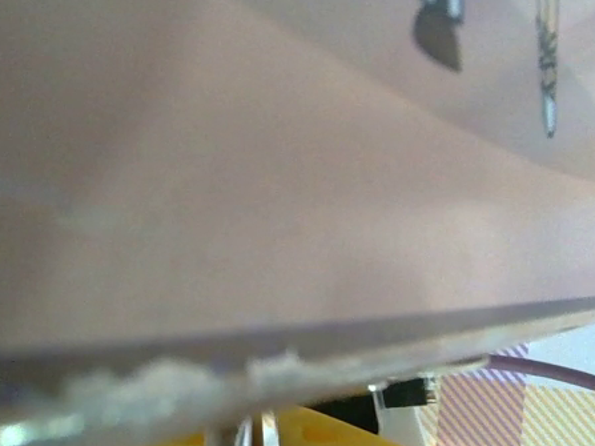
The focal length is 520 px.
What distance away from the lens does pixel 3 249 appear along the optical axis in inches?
1.26

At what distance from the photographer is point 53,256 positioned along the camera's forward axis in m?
0.034

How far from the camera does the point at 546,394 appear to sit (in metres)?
0.589

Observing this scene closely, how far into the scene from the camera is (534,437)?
586mm

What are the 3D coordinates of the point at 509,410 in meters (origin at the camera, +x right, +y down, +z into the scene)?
(0.232, 0.207, 0.590)

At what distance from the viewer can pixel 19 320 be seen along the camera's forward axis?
0.033m

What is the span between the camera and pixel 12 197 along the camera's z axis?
0.032 meters

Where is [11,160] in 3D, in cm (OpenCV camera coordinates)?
(-1.8, -0.4, 3.2)

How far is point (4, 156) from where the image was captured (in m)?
0.032

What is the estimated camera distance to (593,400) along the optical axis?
584 mm

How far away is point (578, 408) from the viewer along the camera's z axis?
58.5 centimetres
